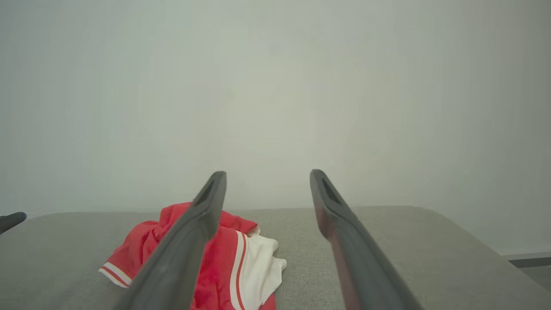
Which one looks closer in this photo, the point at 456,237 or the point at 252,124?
the point at 456,237

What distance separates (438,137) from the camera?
558 millimetres

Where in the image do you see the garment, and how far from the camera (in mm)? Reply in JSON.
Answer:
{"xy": [241, 258], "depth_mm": 276}

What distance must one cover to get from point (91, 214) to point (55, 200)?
36.7 cm

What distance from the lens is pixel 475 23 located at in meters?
0.471

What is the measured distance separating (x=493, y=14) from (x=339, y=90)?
1.299 ft

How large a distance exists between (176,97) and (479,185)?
0.893 meters

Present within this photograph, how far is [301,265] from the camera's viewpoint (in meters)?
0.317

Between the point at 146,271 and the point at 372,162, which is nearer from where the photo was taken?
the point at 146,271

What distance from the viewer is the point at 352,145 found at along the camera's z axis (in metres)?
0.583

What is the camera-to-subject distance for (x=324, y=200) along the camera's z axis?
8.8 centimetres

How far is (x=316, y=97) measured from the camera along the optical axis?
1.815ft

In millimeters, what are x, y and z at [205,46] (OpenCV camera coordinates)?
(-180, -323, 535)

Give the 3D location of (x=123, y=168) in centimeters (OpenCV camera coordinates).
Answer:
(-48.0, -1.2, 65.2)

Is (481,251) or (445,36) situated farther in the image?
(445,36)

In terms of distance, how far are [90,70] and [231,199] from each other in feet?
1.788

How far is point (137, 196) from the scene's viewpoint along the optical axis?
67.7 centimetres

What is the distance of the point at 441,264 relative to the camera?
1.013 ft
